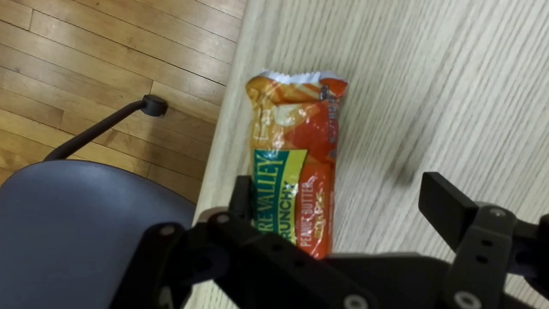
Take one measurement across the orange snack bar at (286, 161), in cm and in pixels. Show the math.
Actual span ≈ 4.1 cm
Edge pixels: (252, 158), (335, 166)
Apparent span = √((335 - 252)² + (166 - 158)²) = 83 px
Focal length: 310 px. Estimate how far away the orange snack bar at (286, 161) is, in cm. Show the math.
Depth = focal length × actual span / apparent span = 310 × 4.1 / 83 = 15.3 cm
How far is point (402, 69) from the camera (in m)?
0.155
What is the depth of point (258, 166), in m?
0.152
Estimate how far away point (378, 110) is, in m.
0.161
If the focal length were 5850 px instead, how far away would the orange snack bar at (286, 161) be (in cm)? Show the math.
Depth = focal length × actual span / apparent span = 5850 × 4.1 / 83 = 289.0 cm
